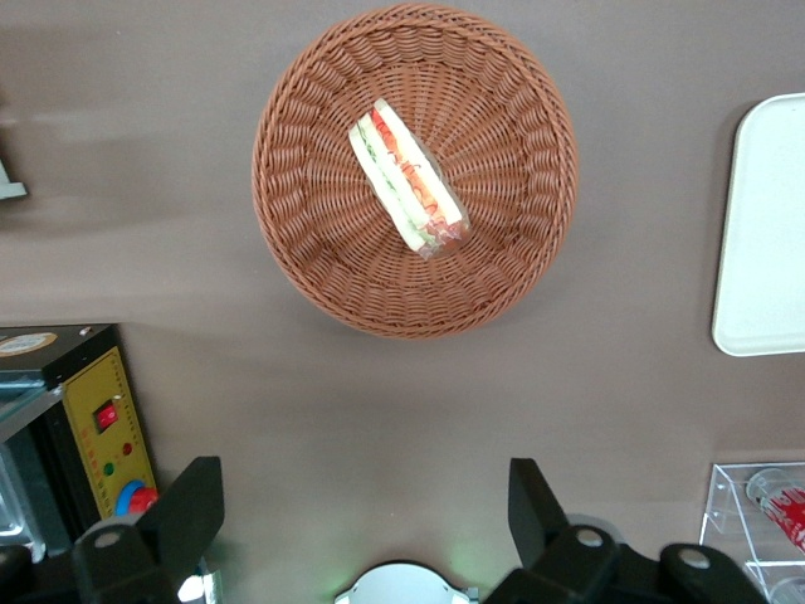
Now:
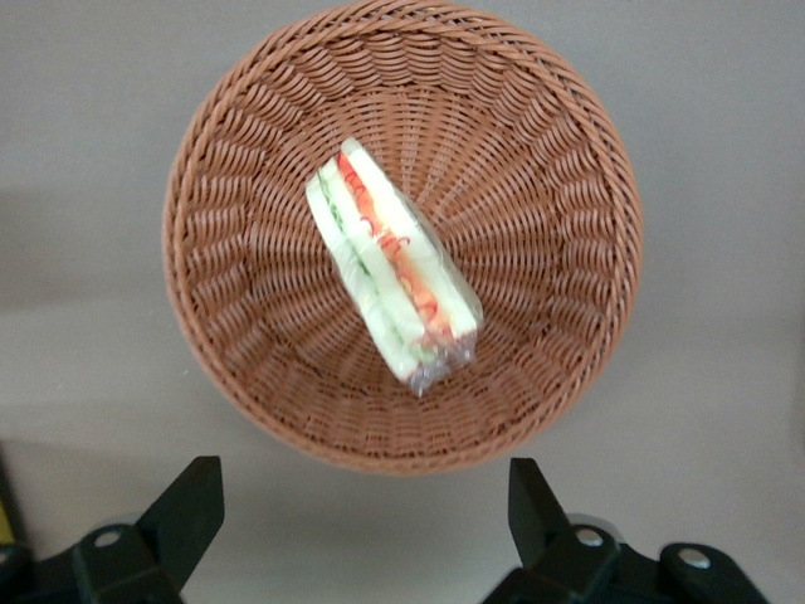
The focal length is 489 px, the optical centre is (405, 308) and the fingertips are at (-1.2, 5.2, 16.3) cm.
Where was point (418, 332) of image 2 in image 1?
[425, 222]
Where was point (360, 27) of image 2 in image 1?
[389, 23]
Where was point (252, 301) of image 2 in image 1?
[307, 216]
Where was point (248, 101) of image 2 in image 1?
[312, 72]
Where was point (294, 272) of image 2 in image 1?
[338, 196]
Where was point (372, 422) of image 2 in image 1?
[392, 304]
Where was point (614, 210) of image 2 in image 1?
[559, 150]
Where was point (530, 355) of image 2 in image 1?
[504, 257]
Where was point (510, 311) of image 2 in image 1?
[490, 225]
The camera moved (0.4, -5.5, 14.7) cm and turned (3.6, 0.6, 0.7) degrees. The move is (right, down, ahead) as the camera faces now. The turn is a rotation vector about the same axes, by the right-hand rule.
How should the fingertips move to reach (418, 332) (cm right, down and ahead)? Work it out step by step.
Same point in image 1: (425, 222)
Lens distortion: small
With the camera's turn undone = (425, 222) rotated by (-3.6, -0.6, -0.7) degrees = (419, 253)
Shift in y = 253 − 332 = -79 px
Pixels from centre = 253 − 308 = -55 px
Depth = (focal length × move down − pixels from centre × move ahead) ÷ shift = (489 × (-5.5) − (-55) × 14.7) ÷ (-79) = (-2689.5 − (-808.5)) ÷ (-79) = -1881 ÷ (-79) = 23.8 cm
Right of the camera = (x − centre x) × depth ÷ focal length = (418 − 405) × 23.8 ÷ 489 = 0.6 cm
Down from the camera = (y − centre y) × depth ÷ focal length = (332 − 308) × 23.8 ÷ 489 = 1.2 cm
From the fingertips = (right, down, depth) − fingertips = (0.6, 1.2, 23.8) − (-1.2, 5.2, 16.3) = (1.8, -4.0, 7.5) cm
Would the fingertips close on that exact spot? no
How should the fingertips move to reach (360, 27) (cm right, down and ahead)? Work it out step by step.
Same point in image 1: (389, 23)
Lens distortion: small
With the camera's turn undone = (389, 23) rotated by (-3.6, -0.6, -0.7) degrees = (381, 63)
Shift in y = 63 − 27 = 36 px
Pixels from centre = 63 − 308 = -245 px
Depth = (focal length × move down − pixels from centre × move ahead) ÷ shift = (489 × (-5.5) − (-245) × 14.7) ÷ 36 = (-2689.5 − (-3601.5)) ÷ 36 = 912 ÷ 36 = 25.3 cm
Right of the camera ≈ -2.4 cm
Down from the camera ≈ -14.7 cm
From the fingertips = (right, down, depth) − fingertips = (-2.4, -14.7, 25.3) − (-1.2, 5.2, 16.3) = (-1.2, -19.9, 9.0) cm
Would the fingertips close on that exact spot? no
